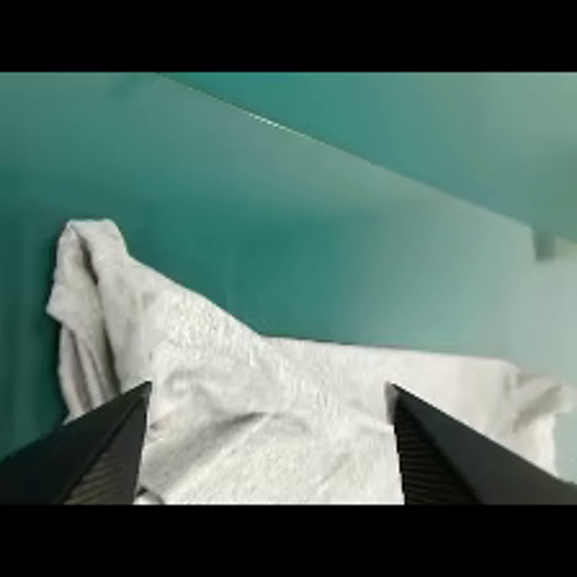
Q: Depth estimate for pixel (96, 238), please. Use centimetres. Just the number.
A: 26.1
Q: Depth estimate for pixel (81, 351), please. Use centimetres. Just the number.
A: 25.2
Q: Depth estimate for pixel (279, 323), please. Use centimetres. Just the number.
A: 35.2
Q: Depth estimate for pixel (537, 367), please. Use centimetres. Just the number.
A: 59.8
Q: Depth estimate for pixel (101, 315), please. Use centimetres. Just the number.
A: 26.0
Q: Depth estimate for pixel (50, 346), please. Use centimetres. Just the number.
A: 25.6
Q: What's the distance to pixel (47, 320) from the camera position, in centimetres? Just the number.
A: 25.7
Q: I'd like to know the distance between pixel (50, 346) and pixel (81, 351). Use centimetres. Just the number.
A: 1.5
